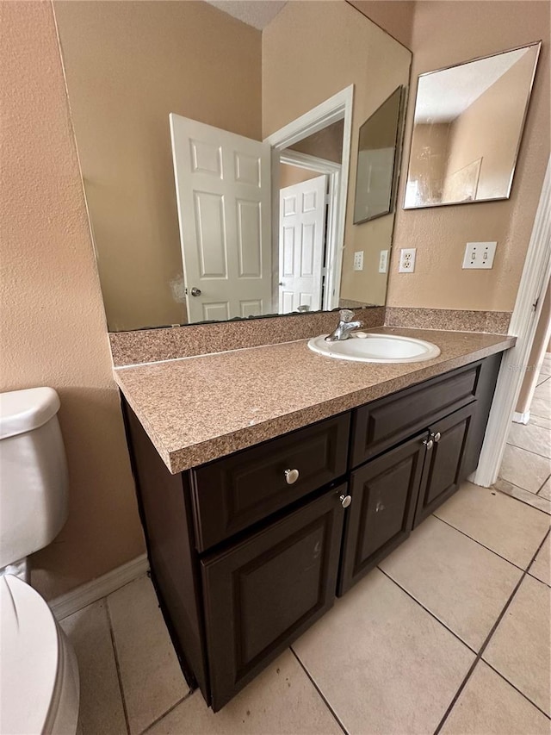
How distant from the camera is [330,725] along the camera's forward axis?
778mm

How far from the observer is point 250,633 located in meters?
0.72

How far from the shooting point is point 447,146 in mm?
1335

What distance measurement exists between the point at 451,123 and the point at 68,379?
1785 mm

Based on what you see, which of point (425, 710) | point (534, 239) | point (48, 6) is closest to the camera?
point (48, 6)

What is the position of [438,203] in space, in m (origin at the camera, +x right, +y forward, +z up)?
(0.74, 1.38, 0.74)

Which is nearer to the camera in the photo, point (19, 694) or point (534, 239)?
point (19, 694)

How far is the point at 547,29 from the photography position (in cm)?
108

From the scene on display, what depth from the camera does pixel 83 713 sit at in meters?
0.80

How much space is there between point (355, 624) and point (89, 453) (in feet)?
3.35

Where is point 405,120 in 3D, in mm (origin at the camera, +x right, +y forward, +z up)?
(598, 1388, 1132)

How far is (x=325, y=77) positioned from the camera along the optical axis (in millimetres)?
1238

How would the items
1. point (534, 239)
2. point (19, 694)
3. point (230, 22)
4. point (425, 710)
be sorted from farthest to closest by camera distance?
point (534, 239) > point (230, 22) > point (425, 710) > point (19, 694)

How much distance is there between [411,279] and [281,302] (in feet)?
2.42

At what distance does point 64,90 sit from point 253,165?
58 centimetres

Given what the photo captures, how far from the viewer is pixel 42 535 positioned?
76cm

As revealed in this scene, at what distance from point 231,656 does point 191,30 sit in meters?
1.69

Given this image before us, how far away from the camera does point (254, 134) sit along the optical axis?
3.56 feet

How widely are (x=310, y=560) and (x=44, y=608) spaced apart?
0.59m

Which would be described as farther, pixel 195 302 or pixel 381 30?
pixel 381 30

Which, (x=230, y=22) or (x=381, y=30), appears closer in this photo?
(x=230, y=22)

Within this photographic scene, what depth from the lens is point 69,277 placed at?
2.58 ft

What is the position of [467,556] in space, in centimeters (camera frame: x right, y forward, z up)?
(79, 124, -77)
